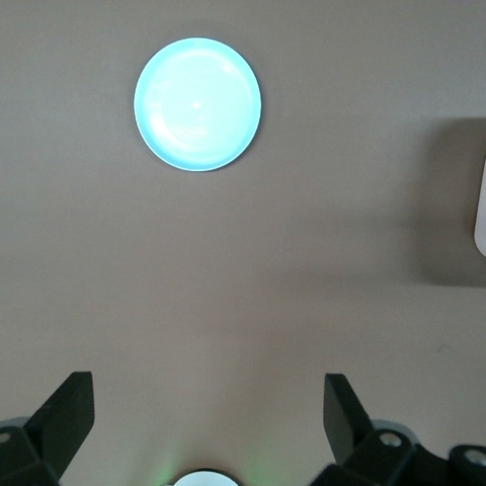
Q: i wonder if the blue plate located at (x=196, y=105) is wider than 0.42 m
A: no
